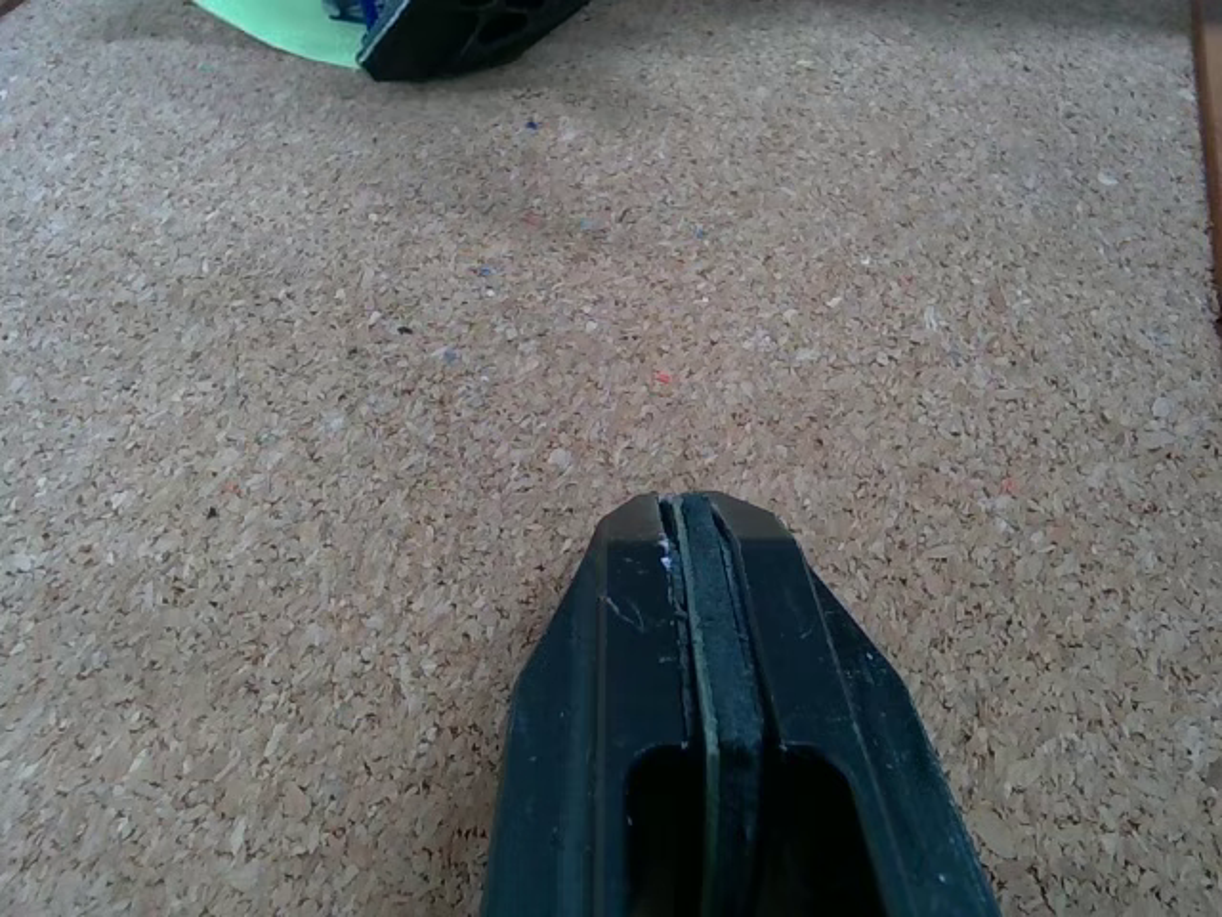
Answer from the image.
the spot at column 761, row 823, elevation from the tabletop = 29 mm
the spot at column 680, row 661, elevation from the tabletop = 33 mm
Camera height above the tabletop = 96 mm
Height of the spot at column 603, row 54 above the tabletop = 0 mm
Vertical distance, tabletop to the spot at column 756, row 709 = 34 mm
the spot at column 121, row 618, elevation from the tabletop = 0 mm
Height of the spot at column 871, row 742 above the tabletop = 34 mm
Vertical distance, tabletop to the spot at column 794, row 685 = 34 mm
